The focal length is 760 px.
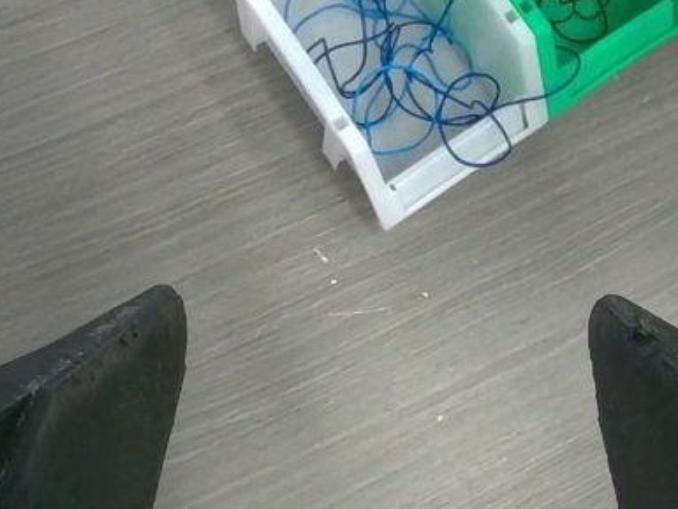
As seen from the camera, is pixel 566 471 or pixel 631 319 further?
pixel 566 471

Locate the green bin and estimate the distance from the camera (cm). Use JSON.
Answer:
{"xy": [624, 55], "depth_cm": 44.9}

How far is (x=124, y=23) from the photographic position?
0.470 metres

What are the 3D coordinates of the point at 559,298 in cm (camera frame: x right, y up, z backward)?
(13.7, -2.7, -46.5)

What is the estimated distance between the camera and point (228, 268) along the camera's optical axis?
45.7 cm

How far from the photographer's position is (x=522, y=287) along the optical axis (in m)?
0.465

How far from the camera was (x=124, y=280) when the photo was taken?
0.454m

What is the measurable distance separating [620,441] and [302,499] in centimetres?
34.5

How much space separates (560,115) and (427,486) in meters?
0.245

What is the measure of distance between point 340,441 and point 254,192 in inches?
6.10

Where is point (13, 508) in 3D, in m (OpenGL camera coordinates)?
(-0.035, -0.027, -0.086)

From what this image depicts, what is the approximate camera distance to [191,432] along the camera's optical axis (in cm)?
44.6

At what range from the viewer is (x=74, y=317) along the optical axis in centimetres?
45.0

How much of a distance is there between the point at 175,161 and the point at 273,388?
0.482 feet

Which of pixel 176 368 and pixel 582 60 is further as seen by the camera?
pixel 582 60

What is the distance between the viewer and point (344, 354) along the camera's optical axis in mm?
455

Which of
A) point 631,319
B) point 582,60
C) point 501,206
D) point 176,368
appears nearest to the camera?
point 631,319

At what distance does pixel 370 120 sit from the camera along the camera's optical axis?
46.6 centimetres
